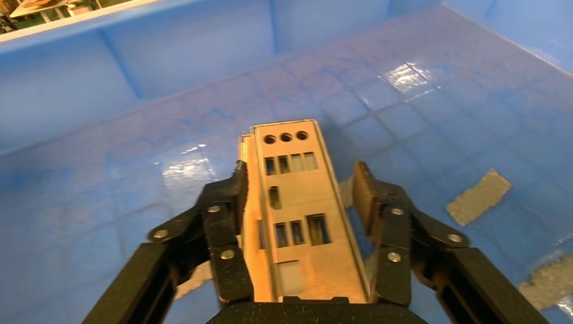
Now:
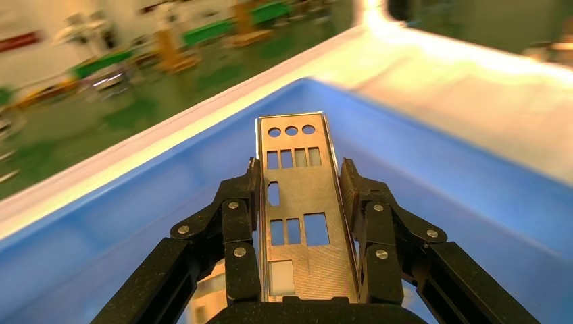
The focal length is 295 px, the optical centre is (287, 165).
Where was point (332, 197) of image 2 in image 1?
moved
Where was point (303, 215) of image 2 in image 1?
moved
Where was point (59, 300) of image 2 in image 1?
[79, 147]
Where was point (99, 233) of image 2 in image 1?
[136, 76]
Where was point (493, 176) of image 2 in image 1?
out of view
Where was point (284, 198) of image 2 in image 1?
moved
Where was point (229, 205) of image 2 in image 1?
on the gripper
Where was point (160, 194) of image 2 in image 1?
[221, 46]
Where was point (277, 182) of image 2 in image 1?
moved
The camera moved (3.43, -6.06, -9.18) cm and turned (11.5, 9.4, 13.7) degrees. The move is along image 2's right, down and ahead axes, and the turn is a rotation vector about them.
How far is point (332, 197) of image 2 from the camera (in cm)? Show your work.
In image 1: it moved, so can't triangulate
Estimated depth ≈ 15.5 cm
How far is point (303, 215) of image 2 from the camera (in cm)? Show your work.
In image 1: it moved, so can't triangulate
Estimated depth ≈ 14.9 cm
